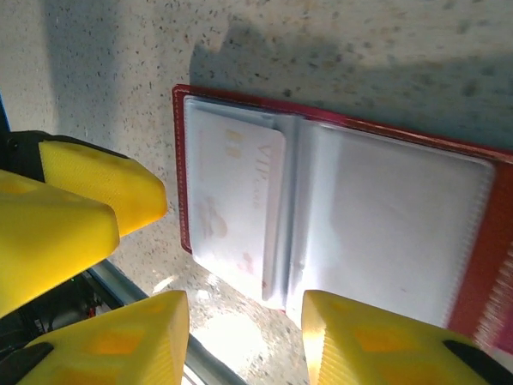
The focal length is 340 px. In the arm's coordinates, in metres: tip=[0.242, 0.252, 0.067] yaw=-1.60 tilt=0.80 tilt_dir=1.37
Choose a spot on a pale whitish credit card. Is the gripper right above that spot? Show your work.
Pale whitish credit card: pixel (237, 198)
Spot straight below the gripper: (338, 242)
Error right in the image ≈ -0.049 m
Error up in the image ≈ 0.007 m
Image right, in the arm's axes = (cos(yaw), sin(yaw)) = (cos(-1.60), sin(-1.60)) = (-0.029, -1.000)
Image up, in the arm's axes = (-sin(yaw), cos(yaw)) = (1.000, -0.029)
Move = error right · image right + error up · image up = -0.049 · (-0.029, -1.000) + 0.007 · (1.000, -0.029) = (0.008, 0.049) m
New position = tip + move = (0.242, 0.252) + (0.008, 0.049) = (0.250, 0.301) m
Length of the move = √(0.008² + 0.049²) = 0.050 m
Lined up (within 0.02 m)? 0.050 ≥ 0.02, so no
